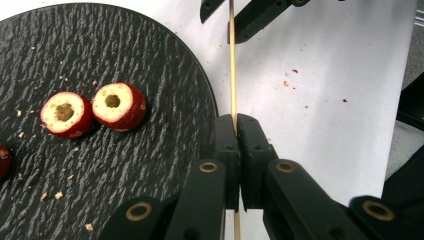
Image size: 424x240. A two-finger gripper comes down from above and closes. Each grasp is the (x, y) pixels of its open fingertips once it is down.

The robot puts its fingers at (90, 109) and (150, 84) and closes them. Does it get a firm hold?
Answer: No

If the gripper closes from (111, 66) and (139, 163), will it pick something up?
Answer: Yes

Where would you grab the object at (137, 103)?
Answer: [[98, 141], [152, 82]]

